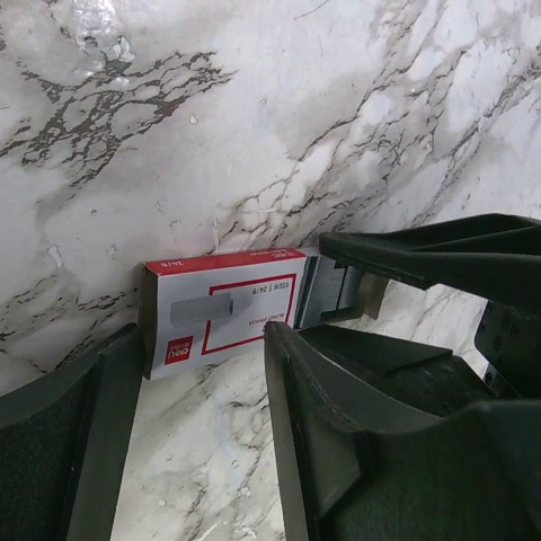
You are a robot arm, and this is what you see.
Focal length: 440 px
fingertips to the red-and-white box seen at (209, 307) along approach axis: 8 millimeters
